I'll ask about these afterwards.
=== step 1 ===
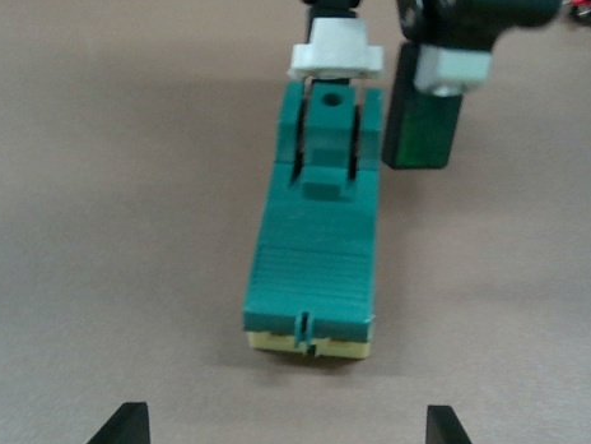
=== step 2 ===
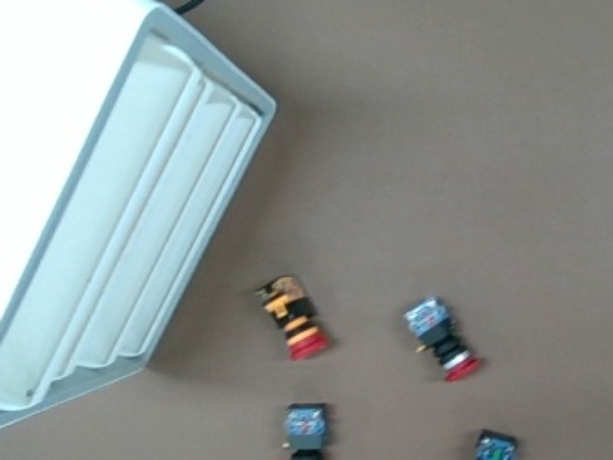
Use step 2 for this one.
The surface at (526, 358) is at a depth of 64 centimeters.
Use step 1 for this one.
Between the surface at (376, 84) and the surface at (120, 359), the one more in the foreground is the surface at (120, 359).
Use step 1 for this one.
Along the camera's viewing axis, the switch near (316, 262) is 17 centimeters out.
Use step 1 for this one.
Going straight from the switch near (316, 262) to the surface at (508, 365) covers 8 centimeters.
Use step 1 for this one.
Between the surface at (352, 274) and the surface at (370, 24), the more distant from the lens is the surface at (370, 24).
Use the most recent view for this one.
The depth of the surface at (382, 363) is 67 centimeters.
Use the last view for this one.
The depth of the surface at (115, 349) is 62 centimeters.
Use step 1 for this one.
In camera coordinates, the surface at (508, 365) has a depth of 17 centimeters.
